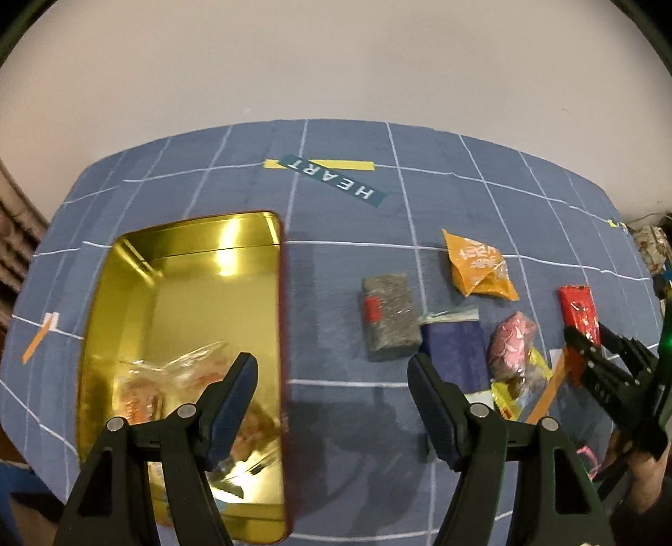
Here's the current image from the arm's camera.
Prompt: Tell me how far into the scene the spot at (452,155) sits, measured from the camera. (Unit: centimetres) No need to be exact. Just the number.
Response: 34

Prompt: From this vantage point, how far off is the gold toffee tin near (117,305), in centimetres? No need to be exact. Just the number.
Response: 19

Prompt: Checking: how far is the spot at (141,115) from my camera right now, in centimetres? No need to be exact. Just the number.
Response: 32

